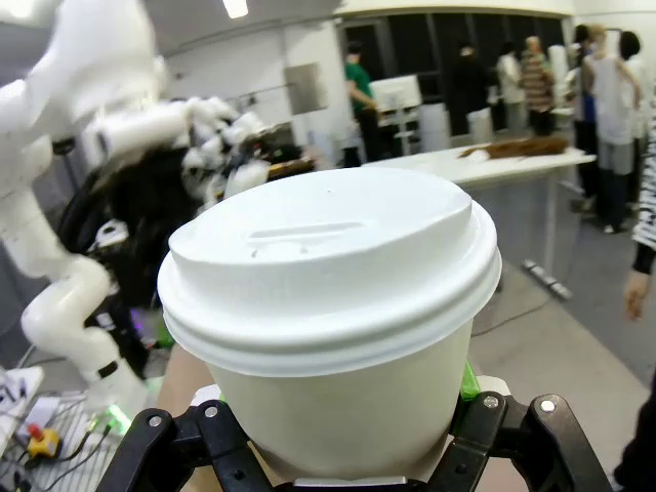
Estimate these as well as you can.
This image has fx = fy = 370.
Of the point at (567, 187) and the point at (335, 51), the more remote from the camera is the point at (335, 51).
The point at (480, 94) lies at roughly 3.85 metres from the camera.
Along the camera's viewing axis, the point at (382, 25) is 5.60 metres out.
